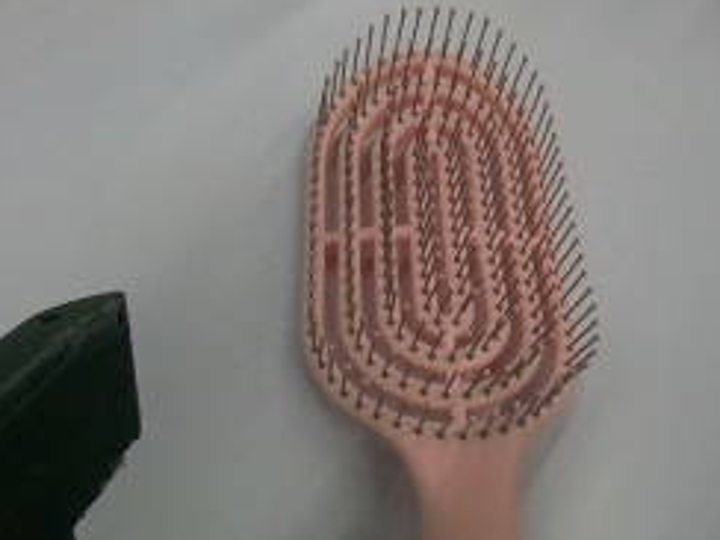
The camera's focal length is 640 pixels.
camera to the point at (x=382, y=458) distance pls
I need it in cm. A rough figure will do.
About 16 centimetres from the camera.
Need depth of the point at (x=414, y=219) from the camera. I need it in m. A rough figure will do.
I'd say 0.18 metres.
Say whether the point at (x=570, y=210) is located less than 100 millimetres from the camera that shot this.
No
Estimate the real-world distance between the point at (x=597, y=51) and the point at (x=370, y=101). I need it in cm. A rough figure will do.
Around 10 centimetres.
